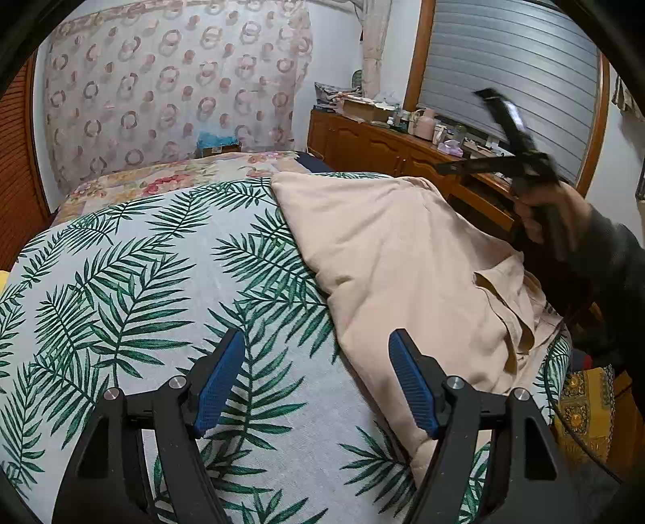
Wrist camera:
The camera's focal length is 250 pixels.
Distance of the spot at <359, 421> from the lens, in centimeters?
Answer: ~12.8 cm.
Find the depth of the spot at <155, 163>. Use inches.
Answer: ~58.2 in.
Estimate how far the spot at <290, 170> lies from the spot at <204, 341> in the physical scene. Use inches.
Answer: ~45.5 in.
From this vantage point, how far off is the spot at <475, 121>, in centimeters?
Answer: ~121.2 cm.
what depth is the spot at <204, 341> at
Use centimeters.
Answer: ~15.0 cm.
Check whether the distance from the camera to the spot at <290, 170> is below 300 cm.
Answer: Yep.
